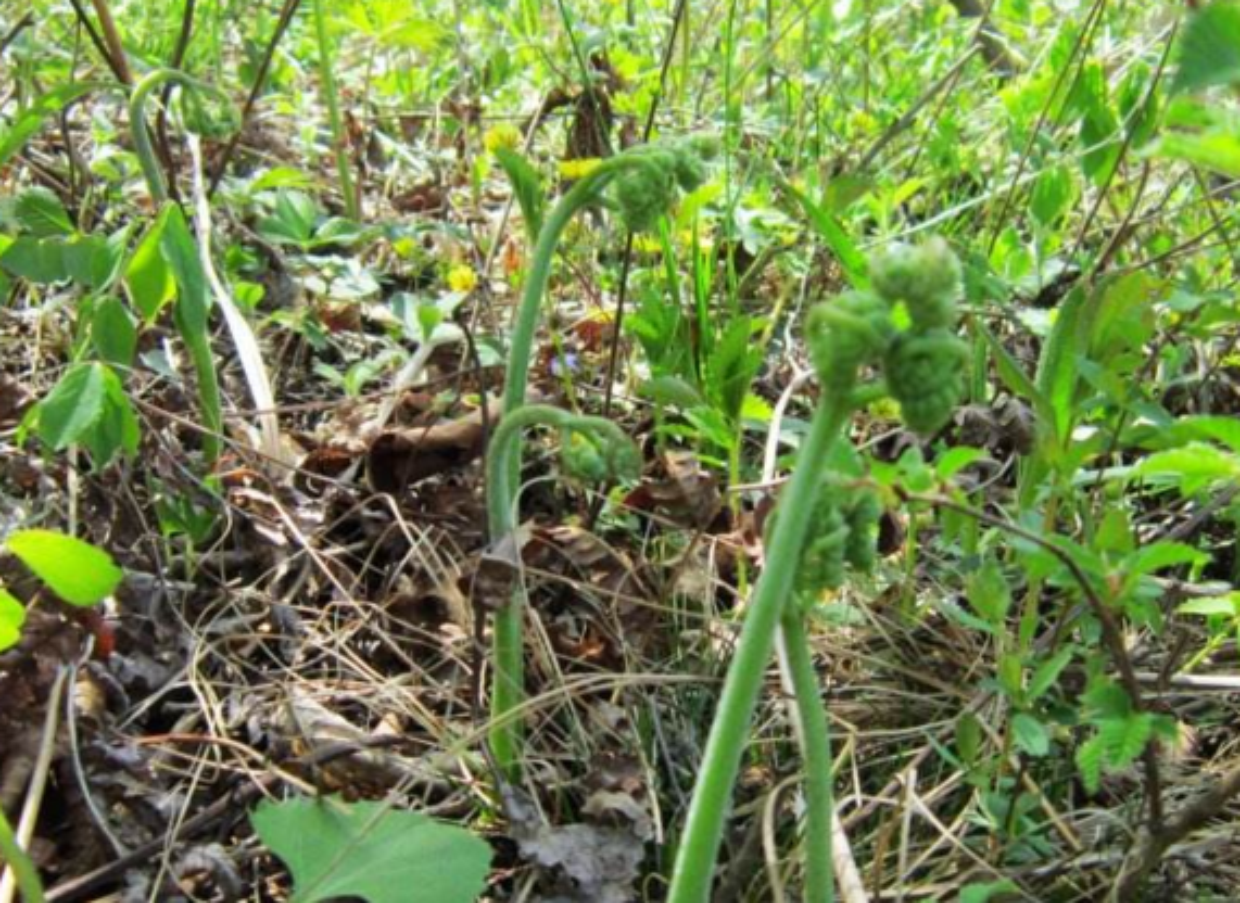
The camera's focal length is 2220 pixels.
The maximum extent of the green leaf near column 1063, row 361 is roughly 2.1 inches.
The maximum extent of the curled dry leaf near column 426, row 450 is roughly 2.4 inches.
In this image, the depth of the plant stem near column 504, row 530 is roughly 29.7 inches.
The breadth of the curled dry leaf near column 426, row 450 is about 0.8 inches.
